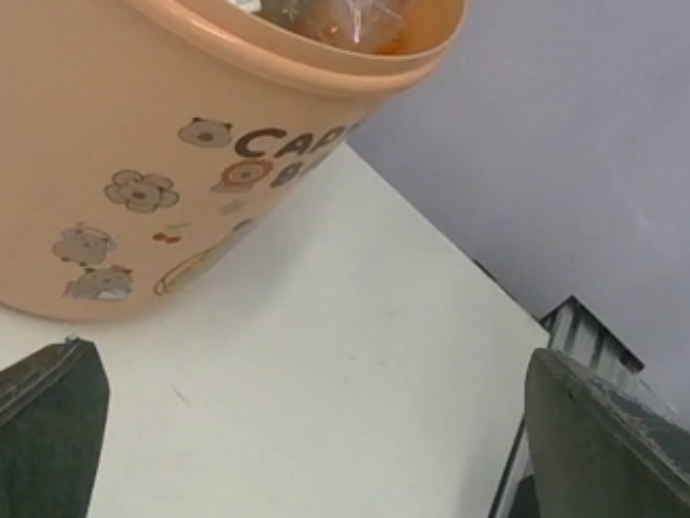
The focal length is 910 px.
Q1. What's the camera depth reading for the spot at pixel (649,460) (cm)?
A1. 9.3 cm

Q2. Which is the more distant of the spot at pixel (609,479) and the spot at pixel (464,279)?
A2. the spot at pixel (464,279)

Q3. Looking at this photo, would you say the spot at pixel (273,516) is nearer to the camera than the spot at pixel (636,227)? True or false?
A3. true

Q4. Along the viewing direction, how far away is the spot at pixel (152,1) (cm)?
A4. 31.1 cm

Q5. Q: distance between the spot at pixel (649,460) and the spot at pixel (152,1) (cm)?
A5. 26.2 cm

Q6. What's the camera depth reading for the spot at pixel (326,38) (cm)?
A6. 36.2 cm

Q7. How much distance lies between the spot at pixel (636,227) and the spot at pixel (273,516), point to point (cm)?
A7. 42.9 cm

